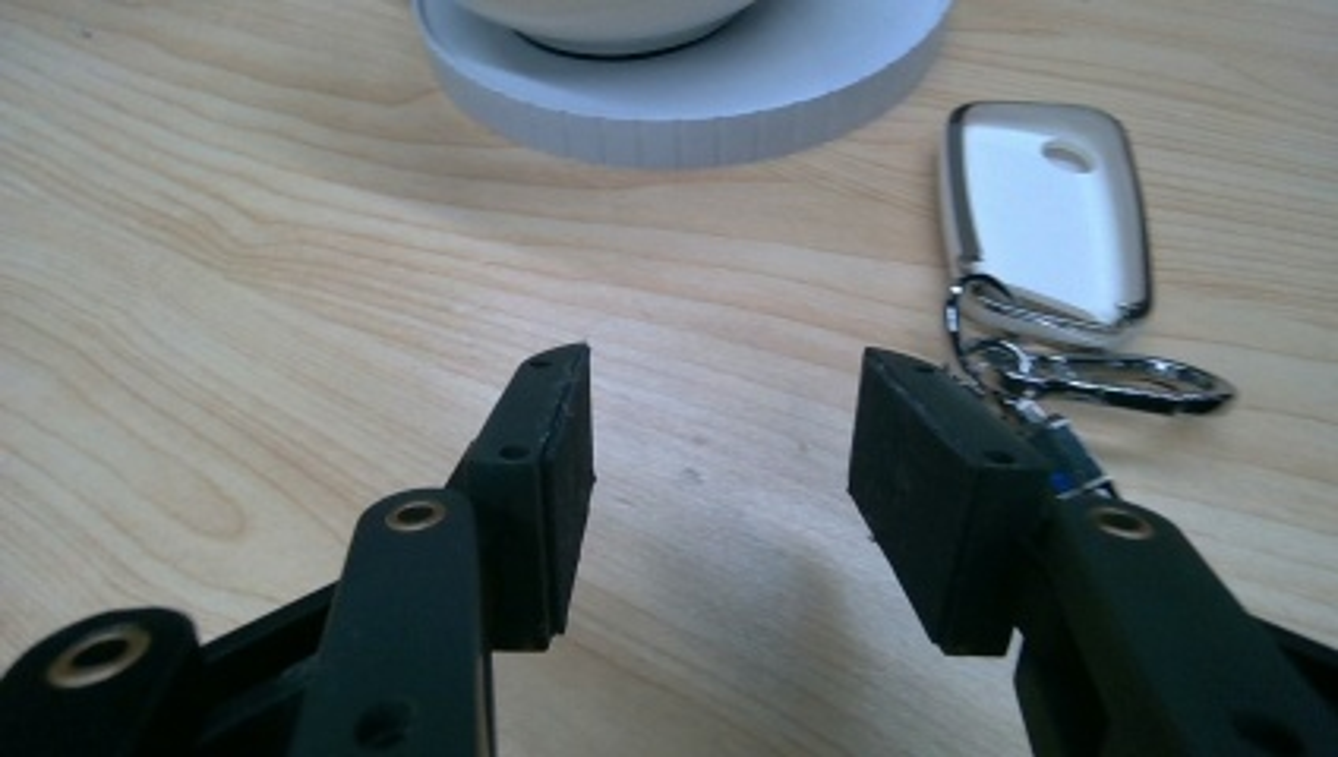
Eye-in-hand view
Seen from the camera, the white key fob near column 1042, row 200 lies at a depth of 15.5 centimeters.
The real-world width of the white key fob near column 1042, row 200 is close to 4.1 centimeters.
